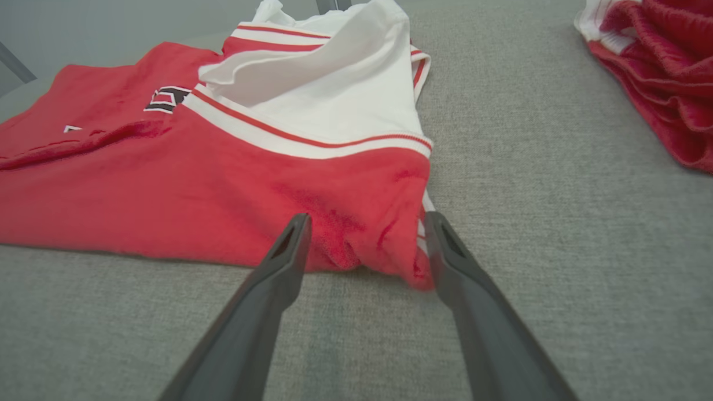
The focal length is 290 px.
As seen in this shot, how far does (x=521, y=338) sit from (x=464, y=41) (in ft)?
0.697

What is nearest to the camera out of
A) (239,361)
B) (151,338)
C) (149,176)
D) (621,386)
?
(239,361)

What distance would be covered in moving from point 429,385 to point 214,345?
0.071 metres

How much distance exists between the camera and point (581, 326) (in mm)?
95

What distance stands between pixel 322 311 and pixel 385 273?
0.029 m

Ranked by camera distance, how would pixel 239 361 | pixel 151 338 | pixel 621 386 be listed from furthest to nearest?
pixel 151 338, pixel 621 386, pixel 239 361

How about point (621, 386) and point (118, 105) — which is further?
point (118, 105)

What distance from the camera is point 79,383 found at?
0.114 m

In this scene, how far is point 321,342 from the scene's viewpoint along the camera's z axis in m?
0.107

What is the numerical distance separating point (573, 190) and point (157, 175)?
21.7 centimetres

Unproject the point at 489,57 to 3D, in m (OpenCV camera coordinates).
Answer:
(0.090, -0.097, 0.189)

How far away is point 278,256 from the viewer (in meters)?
0.086

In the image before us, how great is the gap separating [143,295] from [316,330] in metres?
0.087

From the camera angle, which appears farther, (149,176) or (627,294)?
(149,176)

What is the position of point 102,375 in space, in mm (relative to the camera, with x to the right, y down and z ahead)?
(-107, 74, 114)

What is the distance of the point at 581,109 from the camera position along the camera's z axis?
14.8 centimetres

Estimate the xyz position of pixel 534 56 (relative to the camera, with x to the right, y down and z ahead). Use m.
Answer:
(0.116, -0.094, 0.182)

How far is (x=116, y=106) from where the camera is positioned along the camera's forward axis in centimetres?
22.5

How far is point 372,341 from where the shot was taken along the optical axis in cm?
10.4

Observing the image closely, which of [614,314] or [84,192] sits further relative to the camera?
[84,192]

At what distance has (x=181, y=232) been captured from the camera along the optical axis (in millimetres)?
141

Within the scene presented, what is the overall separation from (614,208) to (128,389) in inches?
8.31

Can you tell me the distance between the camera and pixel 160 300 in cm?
12.8
